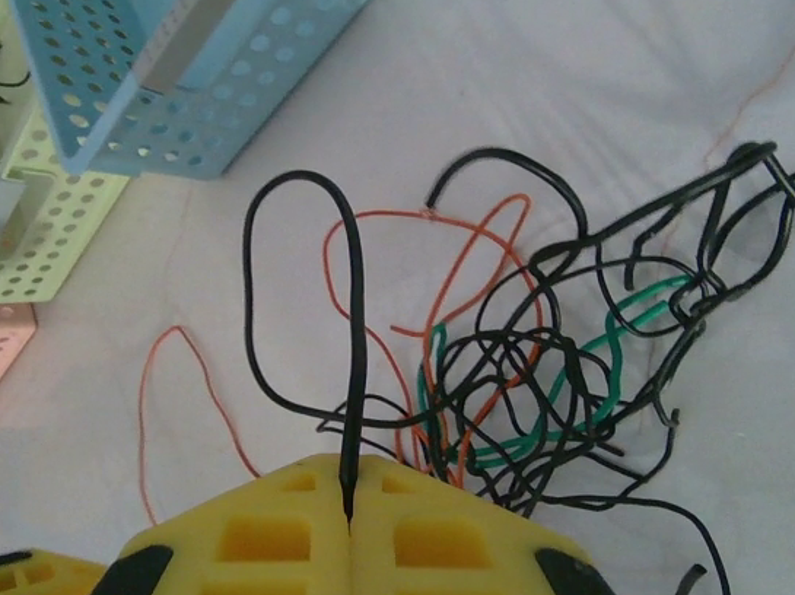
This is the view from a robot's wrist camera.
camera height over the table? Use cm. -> 20.3
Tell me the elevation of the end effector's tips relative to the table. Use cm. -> 12.8
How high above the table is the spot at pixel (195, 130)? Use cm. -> 4.0
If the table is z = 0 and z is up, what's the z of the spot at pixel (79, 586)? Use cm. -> 8.8
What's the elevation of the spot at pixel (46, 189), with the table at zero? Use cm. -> 5.3
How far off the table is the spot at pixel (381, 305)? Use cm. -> 0.0
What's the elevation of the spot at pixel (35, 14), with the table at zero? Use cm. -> 7.6
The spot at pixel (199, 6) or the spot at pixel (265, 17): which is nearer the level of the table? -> spot at pixel (265, 17)
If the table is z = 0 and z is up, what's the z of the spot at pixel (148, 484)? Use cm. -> 0.0
